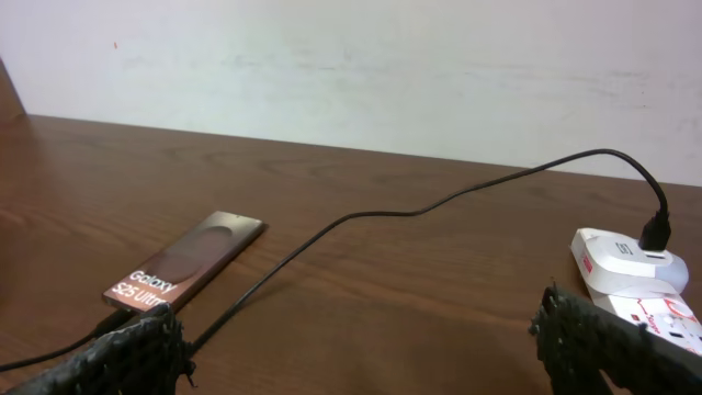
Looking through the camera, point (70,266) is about 37.4 centimeters away.
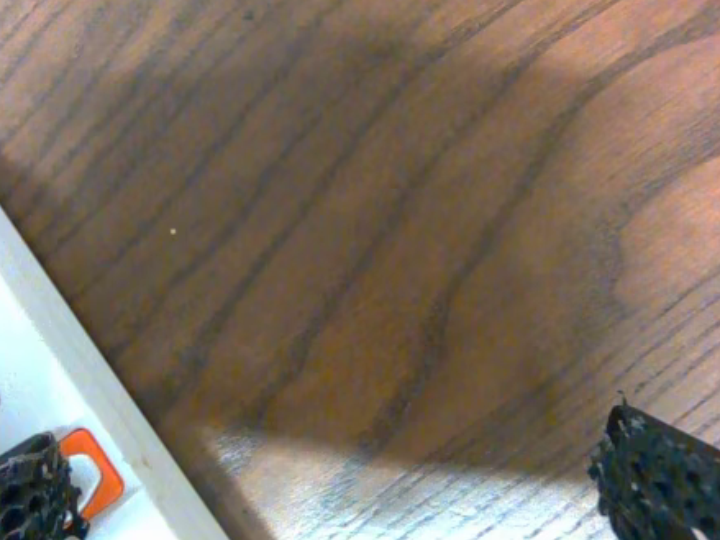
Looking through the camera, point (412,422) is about 11.6 centimeters away.
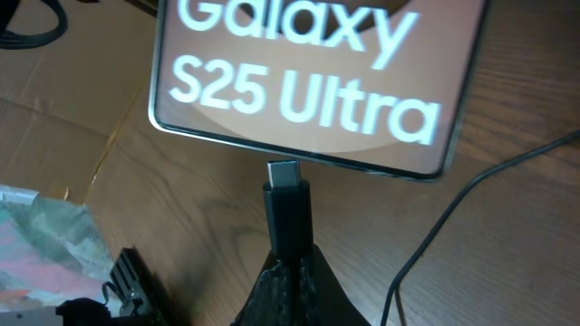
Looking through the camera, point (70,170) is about 79.2 centimeters away.
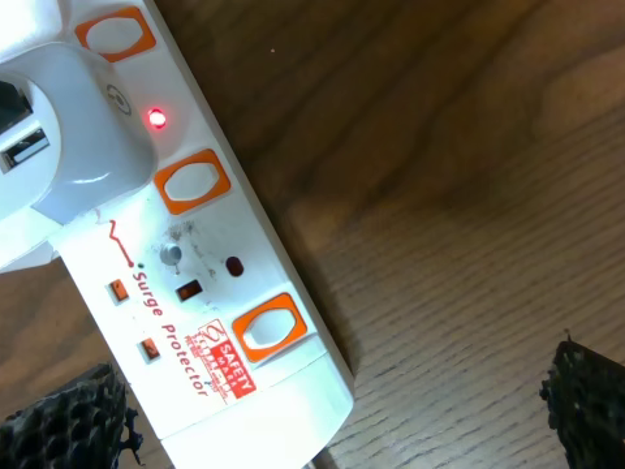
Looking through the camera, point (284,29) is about 15.5 centimeters away.
